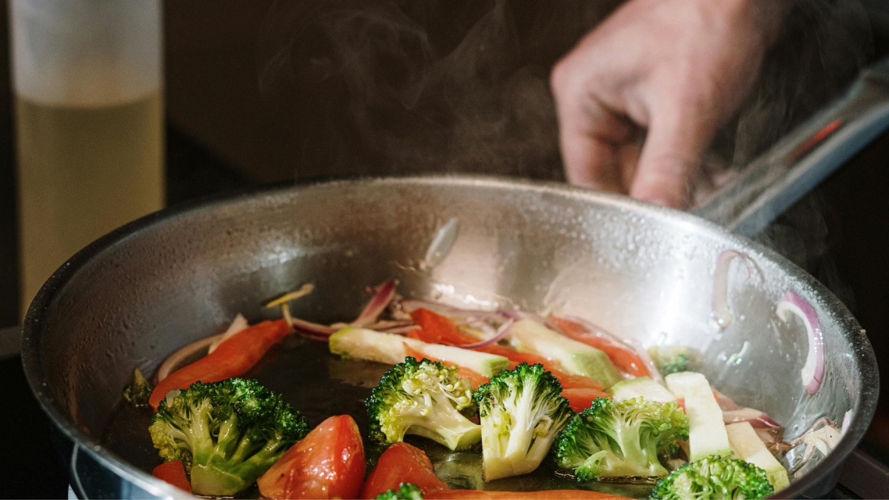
How much is the width of the green broccoli near 225,433 (meters)? -> 0.046 meters.
How long is the pan interior near 478,271 physically (meters)? -> 0.298 meters.
The pan interior near 478,271 or the sliced onion near 812,335, farther from camera? -> The pan interior.
